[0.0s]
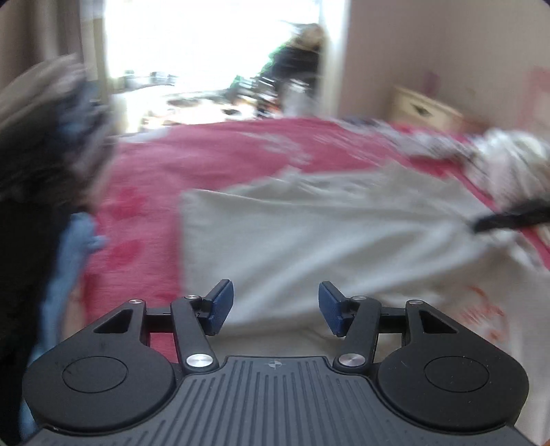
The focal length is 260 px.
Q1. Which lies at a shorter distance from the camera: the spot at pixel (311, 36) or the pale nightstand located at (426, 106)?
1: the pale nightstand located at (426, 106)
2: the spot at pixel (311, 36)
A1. 1

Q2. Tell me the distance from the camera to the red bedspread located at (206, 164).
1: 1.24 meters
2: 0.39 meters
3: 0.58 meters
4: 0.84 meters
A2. 2

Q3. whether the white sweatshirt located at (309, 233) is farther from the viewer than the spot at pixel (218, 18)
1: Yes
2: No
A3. 2

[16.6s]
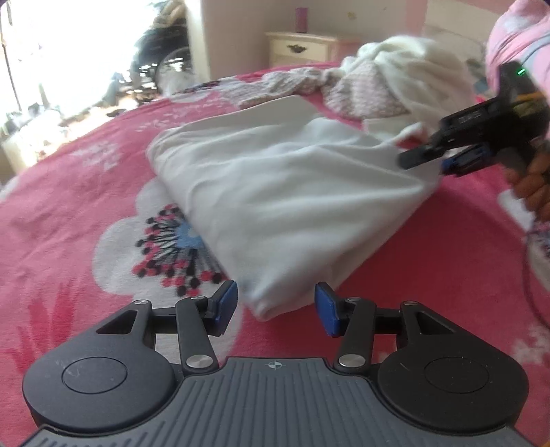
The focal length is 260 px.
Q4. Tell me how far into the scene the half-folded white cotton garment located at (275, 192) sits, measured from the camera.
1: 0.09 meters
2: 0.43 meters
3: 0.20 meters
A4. 3

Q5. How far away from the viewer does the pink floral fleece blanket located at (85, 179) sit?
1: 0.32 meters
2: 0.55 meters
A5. 1

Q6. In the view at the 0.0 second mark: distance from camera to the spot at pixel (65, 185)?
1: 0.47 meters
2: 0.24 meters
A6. 2

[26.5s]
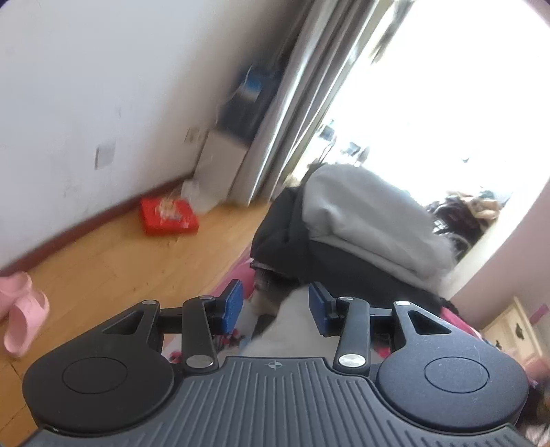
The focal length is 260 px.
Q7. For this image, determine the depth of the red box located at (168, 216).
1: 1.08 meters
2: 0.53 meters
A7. 1

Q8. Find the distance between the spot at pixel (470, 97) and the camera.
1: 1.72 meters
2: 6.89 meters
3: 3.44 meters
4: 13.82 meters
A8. 1

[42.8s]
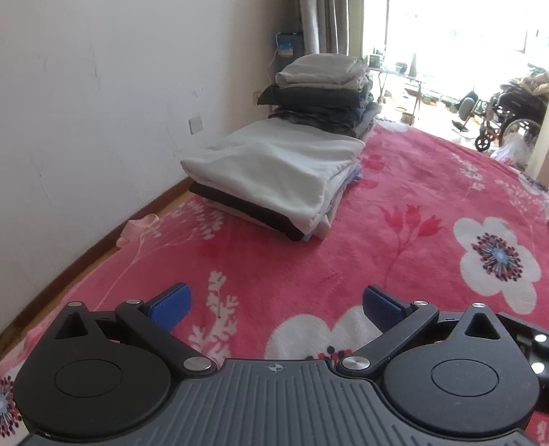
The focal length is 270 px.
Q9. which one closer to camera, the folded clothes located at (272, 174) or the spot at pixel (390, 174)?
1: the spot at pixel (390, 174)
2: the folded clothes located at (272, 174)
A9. 2

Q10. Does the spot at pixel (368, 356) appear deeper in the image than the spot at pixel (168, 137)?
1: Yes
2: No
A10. 2

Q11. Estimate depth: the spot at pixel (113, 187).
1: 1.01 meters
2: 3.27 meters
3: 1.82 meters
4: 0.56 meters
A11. 1

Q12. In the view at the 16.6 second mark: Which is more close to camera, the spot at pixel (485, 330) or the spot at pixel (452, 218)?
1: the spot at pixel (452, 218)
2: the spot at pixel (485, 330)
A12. 2

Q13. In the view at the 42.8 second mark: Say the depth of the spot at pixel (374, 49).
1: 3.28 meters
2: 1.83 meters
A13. 2

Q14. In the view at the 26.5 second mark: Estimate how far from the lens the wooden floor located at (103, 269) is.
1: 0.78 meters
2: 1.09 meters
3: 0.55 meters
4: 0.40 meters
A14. 1

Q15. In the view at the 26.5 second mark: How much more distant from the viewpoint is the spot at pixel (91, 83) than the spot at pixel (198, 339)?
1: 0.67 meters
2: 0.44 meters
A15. 2

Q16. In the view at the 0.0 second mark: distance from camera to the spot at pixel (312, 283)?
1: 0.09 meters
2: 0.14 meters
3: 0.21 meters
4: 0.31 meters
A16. 3

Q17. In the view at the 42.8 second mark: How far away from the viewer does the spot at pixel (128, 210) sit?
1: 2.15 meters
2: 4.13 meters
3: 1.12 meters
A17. 3

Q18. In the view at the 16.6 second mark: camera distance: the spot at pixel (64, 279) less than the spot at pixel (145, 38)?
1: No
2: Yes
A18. 2

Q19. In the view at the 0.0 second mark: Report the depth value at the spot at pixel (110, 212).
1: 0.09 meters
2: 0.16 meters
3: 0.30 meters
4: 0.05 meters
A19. 3

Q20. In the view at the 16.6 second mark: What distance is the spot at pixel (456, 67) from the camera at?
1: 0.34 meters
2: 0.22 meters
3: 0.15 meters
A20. 1

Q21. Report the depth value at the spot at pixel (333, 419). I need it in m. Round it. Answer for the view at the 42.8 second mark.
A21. 0.04 meters

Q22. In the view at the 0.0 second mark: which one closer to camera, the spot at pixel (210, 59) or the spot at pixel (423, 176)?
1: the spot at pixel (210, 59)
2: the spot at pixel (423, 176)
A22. 2

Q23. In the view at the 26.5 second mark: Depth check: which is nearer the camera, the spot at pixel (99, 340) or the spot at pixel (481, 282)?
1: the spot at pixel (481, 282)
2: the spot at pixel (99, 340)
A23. 2

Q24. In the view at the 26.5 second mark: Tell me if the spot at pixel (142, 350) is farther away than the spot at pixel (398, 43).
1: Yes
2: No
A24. 2

